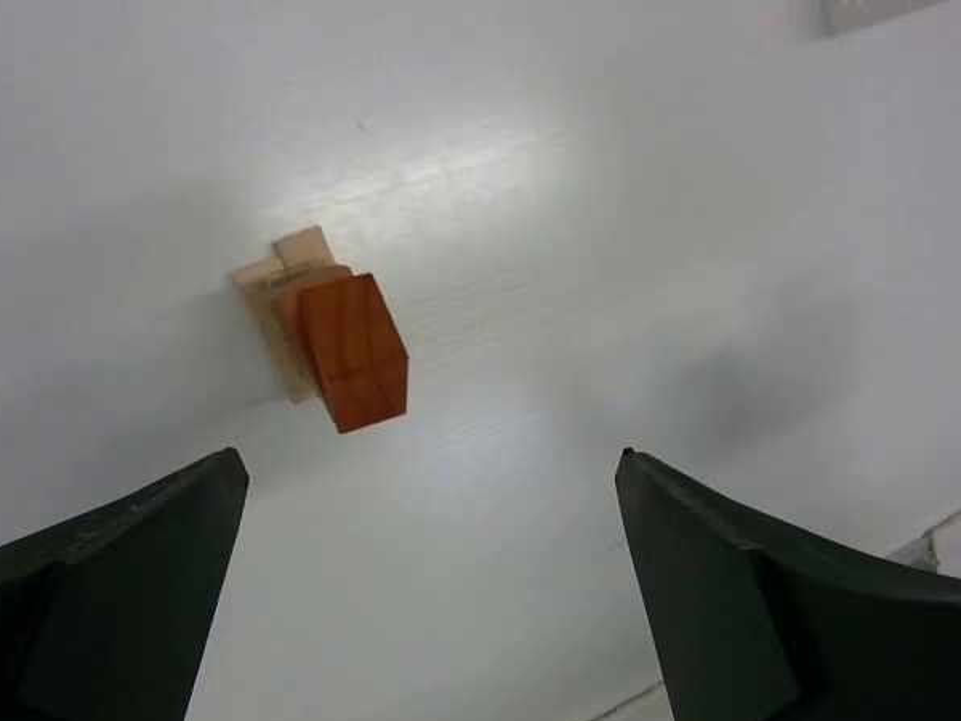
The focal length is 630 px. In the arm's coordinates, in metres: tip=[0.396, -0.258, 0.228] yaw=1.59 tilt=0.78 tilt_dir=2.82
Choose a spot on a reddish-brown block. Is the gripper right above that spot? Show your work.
Reddish-brown block: at (356, 351)
Spot straight below the gripper: (354, 395)
Gap right in the picture ≈ 0.000 m
Gap up in the picture ≈ 0.018 m
Picture right, in the arm's axes = (cos(yaw), sin(yaw)) = (cos(1.59), sin(1.59)) = (-0.019, 1.000)
Picture up, in the arm's axes = (-sin(yaw), cos(yaw)) = (-1.000, -0.019)
Move = gap right × picture right + gap up × picture up = 0.000 × (-0.019, 1.000) + 0.018 × (-1.000, -0.019) = (-0.018, 0.000) m
Goal = tip + move = (0.396, -0.258) + (-0.018, 0.000) = (0.378, -0.258) m
Length of the move = √((-0.018)² + 0.000²) = 0.018 m
Lined up (within 0.02 m)? 0.018 < 0.02, so yes
